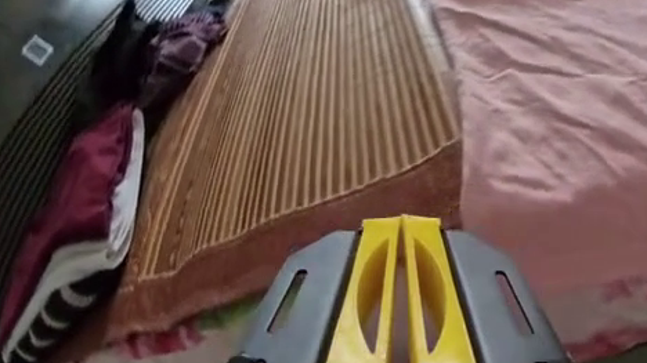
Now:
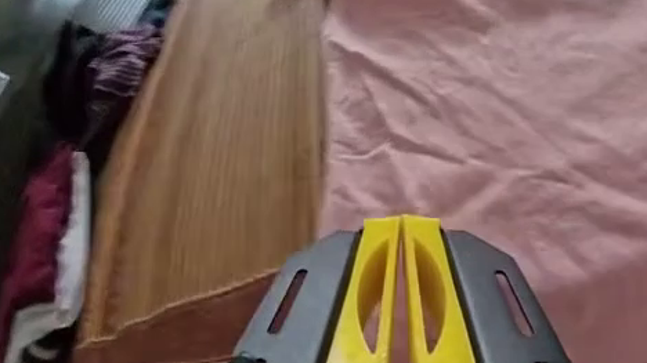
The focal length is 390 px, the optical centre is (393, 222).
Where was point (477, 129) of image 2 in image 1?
[587, 54]
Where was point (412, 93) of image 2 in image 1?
[527, 36]
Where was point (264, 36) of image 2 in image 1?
[355, 11]
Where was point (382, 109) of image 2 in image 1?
[502, 47]
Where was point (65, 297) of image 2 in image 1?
[117, 237]
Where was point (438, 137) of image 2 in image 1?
[556, 62]
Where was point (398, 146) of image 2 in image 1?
[523, 69]
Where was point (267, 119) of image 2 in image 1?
[375, 65]
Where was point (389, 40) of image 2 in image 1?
[495, 6]
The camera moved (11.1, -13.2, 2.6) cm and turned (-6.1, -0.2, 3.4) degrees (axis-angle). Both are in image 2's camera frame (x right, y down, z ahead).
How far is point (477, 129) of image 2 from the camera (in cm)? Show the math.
Same point in image 1: (587, 54)
Lens distortion: too large to triangulate
Depth by eye: about 27.2 cm
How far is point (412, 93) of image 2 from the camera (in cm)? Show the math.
Same point in image 1: (527, 36)
Lens distortion: too large to triangulate
Depth by eye: about 31.8 cm
